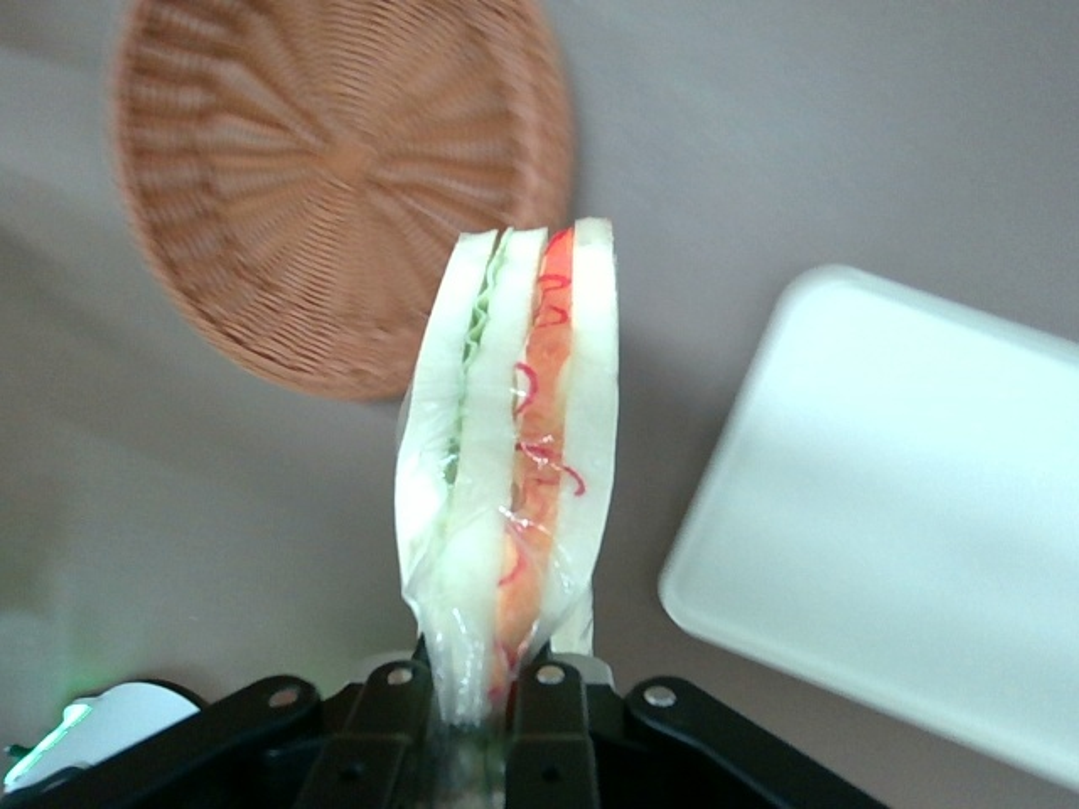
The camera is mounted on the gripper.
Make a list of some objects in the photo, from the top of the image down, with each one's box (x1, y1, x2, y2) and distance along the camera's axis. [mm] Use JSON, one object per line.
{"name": "brown wicker basket", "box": [113, 0, 572, 399], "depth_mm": 431}
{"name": "white plastic tray", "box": [661, 266, 1079, 787], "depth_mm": 425}

